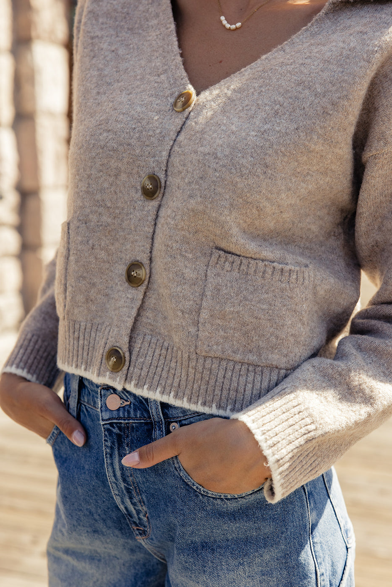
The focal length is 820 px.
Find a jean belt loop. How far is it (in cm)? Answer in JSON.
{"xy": [74, 395], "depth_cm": 91.1}
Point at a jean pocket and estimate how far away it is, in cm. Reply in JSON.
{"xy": [207, 491], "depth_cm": 80.0}
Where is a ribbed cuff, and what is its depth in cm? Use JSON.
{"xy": [283, 442], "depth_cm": 76.2}
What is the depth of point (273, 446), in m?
0.761
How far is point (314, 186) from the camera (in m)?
0.829
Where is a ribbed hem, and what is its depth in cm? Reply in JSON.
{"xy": [165, 370], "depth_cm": 84.1}
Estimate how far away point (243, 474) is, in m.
0.769
